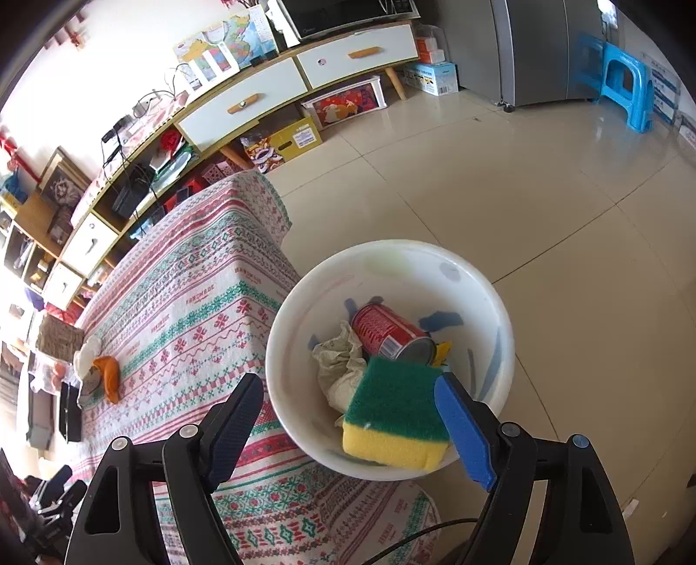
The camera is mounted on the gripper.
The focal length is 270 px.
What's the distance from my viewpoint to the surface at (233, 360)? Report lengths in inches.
8.3 inches.
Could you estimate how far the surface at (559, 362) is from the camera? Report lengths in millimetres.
383 millimetres.
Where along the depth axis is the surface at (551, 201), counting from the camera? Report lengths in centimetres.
51.7 centimetres.
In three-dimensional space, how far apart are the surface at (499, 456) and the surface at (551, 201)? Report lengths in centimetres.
73.8 centimetres.
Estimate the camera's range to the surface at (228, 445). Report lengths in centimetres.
7.3 centimetres.
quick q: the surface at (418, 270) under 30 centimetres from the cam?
Yes.
